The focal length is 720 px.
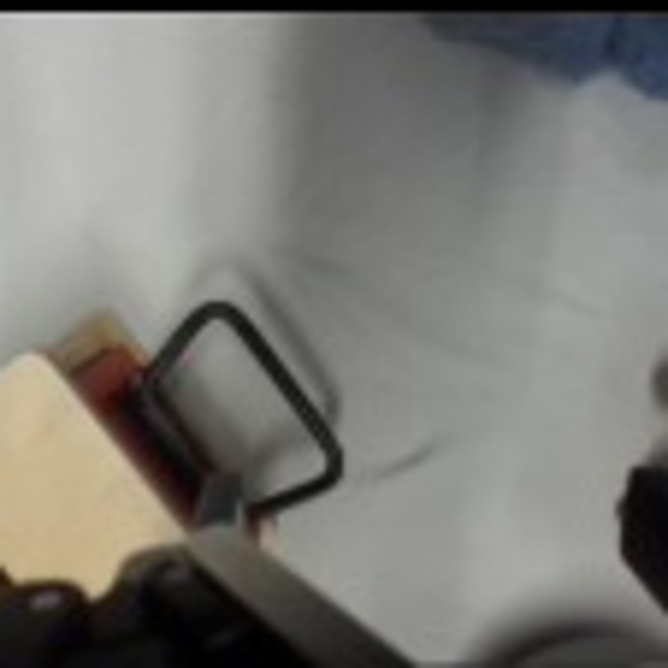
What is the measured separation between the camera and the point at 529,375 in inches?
15.05

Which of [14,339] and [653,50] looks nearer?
[653,50]

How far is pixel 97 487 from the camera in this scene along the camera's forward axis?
10.63 inches

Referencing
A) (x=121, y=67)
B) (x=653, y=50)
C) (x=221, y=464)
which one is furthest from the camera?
(x=221, y=464)

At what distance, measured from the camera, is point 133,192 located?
0.358 meters

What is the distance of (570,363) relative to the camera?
1.254 feet

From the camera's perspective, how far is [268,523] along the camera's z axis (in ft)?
1.236

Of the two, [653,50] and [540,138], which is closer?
[653,50]

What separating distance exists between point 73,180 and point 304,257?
0.395ft

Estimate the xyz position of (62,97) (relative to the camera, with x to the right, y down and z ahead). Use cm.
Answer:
(-13.2, -11.4, 34.9)

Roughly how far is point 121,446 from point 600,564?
0.919 feet

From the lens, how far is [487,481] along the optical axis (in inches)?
15.41

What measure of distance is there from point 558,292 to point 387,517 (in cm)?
15.0

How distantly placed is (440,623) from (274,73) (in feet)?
1.017

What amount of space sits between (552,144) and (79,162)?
23.1 centimetres

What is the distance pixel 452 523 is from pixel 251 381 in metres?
0.137

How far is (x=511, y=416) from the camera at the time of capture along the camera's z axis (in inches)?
15.18

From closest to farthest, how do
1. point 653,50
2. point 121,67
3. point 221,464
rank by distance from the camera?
point 653,50 → point 121,67 → point 221,464

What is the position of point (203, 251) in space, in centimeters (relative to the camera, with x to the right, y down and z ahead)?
(-6.6, -4.2, 36.4)

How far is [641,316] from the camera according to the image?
379 mm

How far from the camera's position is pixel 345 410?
38.2 cm

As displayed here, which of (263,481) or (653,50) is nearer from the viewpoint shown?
(653,50)

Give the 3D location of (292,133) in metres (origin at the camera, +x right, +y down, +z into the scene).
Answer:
(-0.021, -0.097, 0.357)
